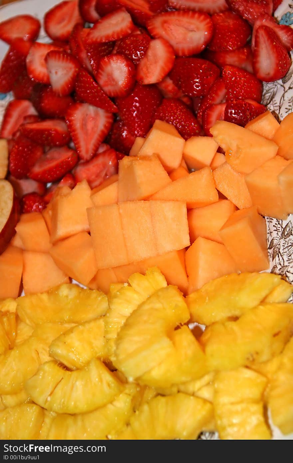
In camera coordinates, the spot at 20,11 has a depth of 44.3 centimeters.
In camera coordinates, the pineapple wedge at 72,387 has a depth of 33.9 centimeters.
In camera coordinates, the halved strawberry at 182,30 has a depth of 40.0 centimeters.
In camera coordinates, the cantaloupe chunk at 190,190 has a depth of 37.9 centimeters.
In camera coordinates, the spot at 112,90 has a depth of 41.0 centimeters.
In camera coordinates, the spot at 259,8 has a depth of 39.4 centimeters.
